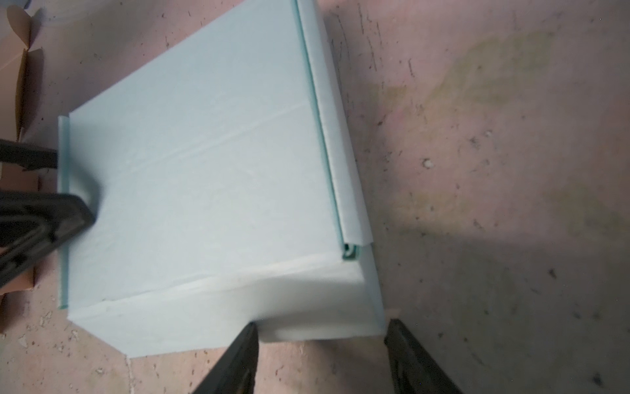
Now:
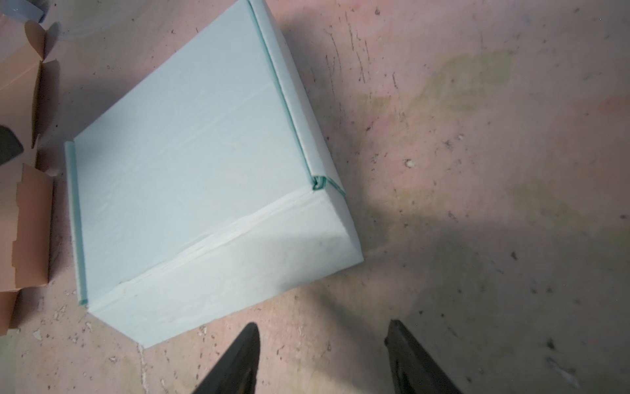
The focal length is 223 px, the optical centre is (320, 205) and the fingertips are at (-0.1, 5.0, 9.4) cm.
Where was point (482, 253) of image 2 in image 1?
[513, 269]
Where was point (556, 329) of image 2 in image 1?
[604, 361]
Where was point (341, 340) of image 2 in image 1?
[347, 363]
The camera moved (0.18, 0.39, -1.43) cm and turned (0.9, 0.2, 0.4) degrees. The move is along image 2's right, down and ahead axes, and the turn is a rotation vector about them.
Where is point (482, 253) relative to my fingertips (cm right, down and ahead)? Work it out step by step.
Match in image 1: (513, 269)
Lens distortion: small
With the camera's turn undone = (513, 269) rotated by (-0.9, -0.2, -0.4) degrees = (513, 271)
Disparity in x = 513 - 482 = 31 px
Pixels from centre = 513 - 320 = 193 px
Depth = (focal length * move right - pixels from centre * move ahead) / disparity = (223 * 0.18 - 193 * (-1.43)) / 31 = (40.14 - (-275.99)) / 31 = 316.13 / 31 = 10.2 cm
Right of the camera ≈ 7.4 cm
Down from the camera ≈ 2.0 cm
From the fingertips = (right, down, depth) - fingertips = (7.4, 2.0, 10.2) - (-0.1, 5.0, 9.4) = (7.5, -3.0, 0.8) cm
Between the fingers? no
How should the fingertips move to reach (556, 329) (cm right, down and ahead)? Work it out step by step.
Match in image 1: (604, 361)
Lens distortion: small
With the camera's turn undone = (604, 361) rotated by (-0.9, -0.2, -0.4) degrees = (606, 364)
Disparity in x = 606 - 556 = 50 px
Pixels from centre = 606 - 320 = 286 px
Depth = (focal length * move right - pixels from centre * move ahead) / disparity = (223 * 0.18 - 286 * (-1.43)) / 50 = (40.14 - (-408.98)) / 50 = 449.12 / 50 = 9.0 cm
Right of the camera ≈ 9.6 cm
Down from the camera ≈ 4.6 cm
From the fingertips = (right, down, depth) - fingertips = (9.6, 4.6, 9.0) - (-0.1, 5.0, 9.4) = (9.7, -0.4, -0.4) cm
Between the fingers? no
